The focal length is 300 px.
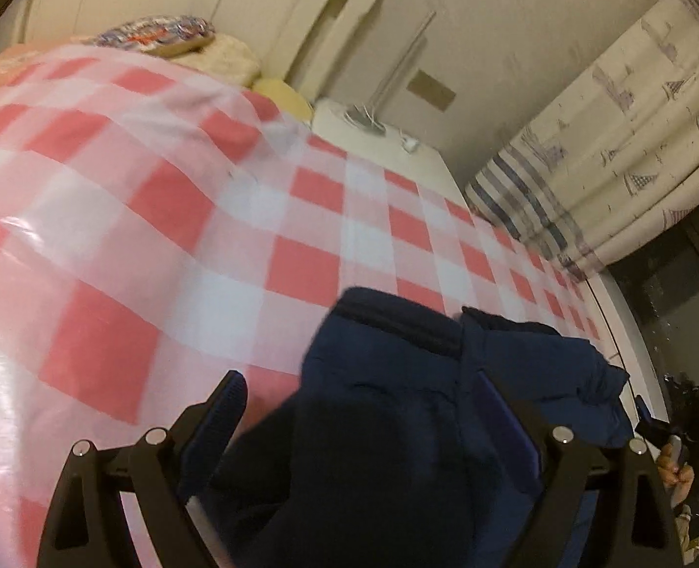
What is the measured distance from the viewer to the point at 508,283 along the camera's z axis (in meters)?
0.40

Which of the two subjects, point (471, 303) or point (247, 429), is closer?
point (247, 429)

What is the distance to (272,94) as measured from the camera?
72.1 centimetres

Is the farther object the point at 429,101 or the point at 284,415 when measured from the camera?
the point at 429,101

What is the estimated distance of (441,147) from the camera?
108.3 cm

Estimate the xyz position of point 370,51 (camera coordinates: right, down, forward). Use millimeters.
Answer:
(63, -766, 775)

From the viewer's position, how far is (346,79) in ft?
2.81

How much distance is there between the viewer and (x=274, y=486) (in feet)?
0.41

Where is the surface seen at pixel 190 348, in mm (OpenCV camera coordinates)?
(-87, 35, 146)

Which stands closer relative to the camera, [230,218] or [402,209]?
[230,218]

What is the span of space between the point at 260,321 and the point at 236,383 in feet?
0.28

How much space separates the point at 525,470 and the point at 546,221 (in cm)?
91.1

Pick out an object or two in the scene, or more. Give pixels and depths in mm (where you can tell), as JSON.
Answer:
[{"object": "red-and-white checked bed cover", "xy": [139, 214], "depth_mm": 145}, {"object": "white bedside table", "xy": [386, 141], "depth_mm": 876}, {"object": "navy padded jacket", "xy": [399, 361]}, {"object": "printed curtain", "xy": [630, 140]}]

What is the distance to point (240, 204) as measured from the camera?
0.760ft

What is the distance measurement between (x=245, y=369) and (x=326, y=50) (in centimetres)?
96.1

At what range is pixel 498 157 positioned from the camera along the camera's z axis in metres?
0.87

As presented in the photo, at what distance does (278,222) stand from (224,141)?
0.09m

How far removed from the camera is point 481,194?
91.0cm
